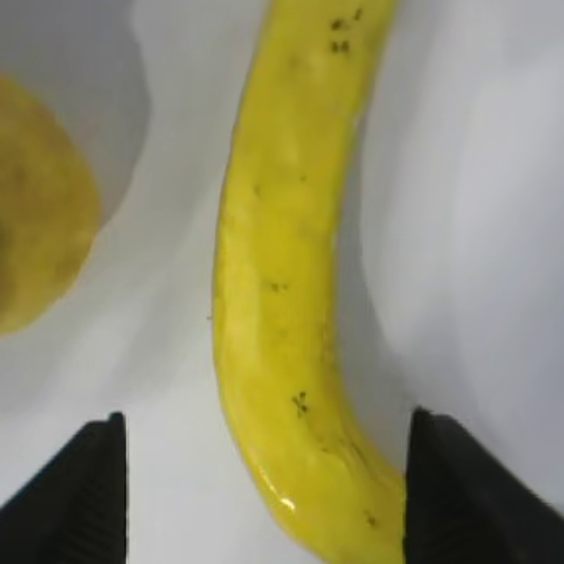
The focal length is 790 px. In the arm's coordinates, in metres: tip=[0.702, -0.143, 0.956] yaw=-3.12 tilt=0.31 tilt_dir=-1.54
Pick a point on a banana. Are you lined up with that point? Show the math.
Banana: at (299, 288)
Going straight down, the gripper lands at: (257, 353)
Gap right in the picture ≈ 0.012 m
Gap up in the picture ≈ 0.018 m
Picture right, in the arm's axes = (cos(yaw), sin(yaw)) = (cos(-3.12), sin(-3.12)) = (-1.000, -0.022)
Picture up, in the arm's axes = (-sin(yaw), cos(yaw)) = (0.022, -1.000)
Move = gap right × picture right + gap up × picture up = 0.012 × (-1.000, -0.022) + 0.018 × (0.022, -1.000) = (-0.012, -0.018) m
Target = tip + move = (0.702, -0.143) + (-0.012, -0.018) = (0.690, -0.161) m
Distance to move = √((-0.012)² + (-0.018)²) = 0.022 m
Lined up (within 0.02 m)? 0.022 ≥ 0.02, so no
